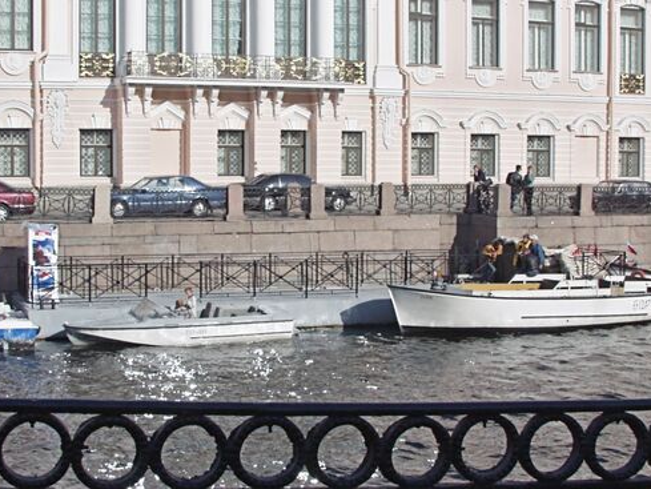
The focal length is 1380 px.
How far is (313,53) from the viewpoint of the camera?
1446 inches

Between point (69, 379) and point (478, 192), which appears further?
point (478, 192)

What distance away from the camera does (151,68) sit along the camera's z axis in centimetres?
3468

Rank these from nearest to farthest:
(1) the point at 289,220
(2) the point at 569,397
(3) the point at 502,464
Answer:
1. (3) the point at 502,464
2. (2) the point at 569,397
3. (1) the point at 289,220

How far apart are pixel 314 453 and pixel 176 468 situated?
727 centimetres

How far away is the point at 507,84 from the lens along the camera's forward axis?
129 feet

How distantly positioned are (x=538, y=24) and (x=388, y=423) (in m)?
25.4

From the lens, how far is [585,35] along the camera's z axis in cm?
4036

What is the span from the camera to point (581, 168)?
133 feet

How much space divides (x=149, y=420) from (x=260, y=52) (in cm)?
2031

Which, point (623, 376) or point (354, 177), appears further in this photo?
point (354, 177)

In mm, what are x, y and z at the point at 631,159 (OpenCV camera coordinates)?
(9153, -2547, 41407)

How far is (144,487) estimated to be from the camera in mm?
12781

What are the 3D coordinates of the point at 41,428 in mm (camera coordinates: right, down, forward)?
(-3334, 2160, 16217)

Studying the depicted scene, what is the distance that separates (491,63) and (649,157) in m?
6.03

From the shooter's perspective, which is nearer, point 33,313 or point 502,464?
point 502,464

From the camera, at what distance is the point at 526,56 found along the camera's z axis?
129 ft

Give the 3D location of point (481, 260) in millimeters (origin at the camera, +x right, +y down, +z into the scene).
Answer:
(3450, 354, 30646)

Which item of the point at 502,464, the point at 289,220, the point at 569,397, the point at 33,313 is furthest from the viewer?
the point at 289,220

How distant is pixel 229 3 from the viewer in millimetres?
36133

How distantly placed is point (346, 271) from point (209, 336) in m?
5.73

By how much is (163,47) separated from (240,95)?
238cm

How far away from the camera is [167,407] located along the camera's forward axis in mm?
6567
